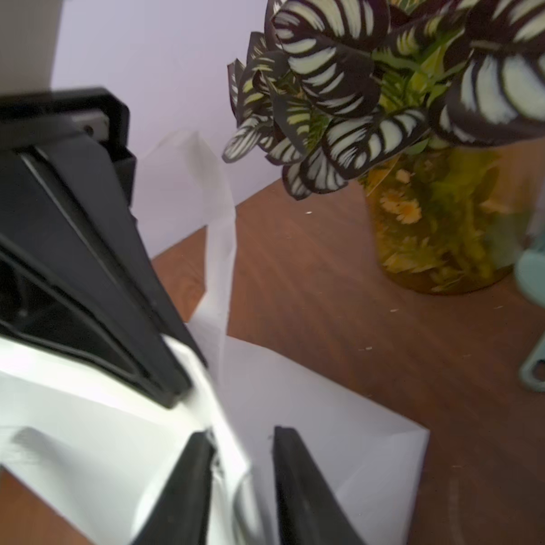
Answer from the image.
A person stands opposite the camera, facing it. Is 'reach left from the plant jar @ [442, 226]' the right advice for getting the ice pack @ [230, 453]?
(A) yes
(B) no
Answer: B
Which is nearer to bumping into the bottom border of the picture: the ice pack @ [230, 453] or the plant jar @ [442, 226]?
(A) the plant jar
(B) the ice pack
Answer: B
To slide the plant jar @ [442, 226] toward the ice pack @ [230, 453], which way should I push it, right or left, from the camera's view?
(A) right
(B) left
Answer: B
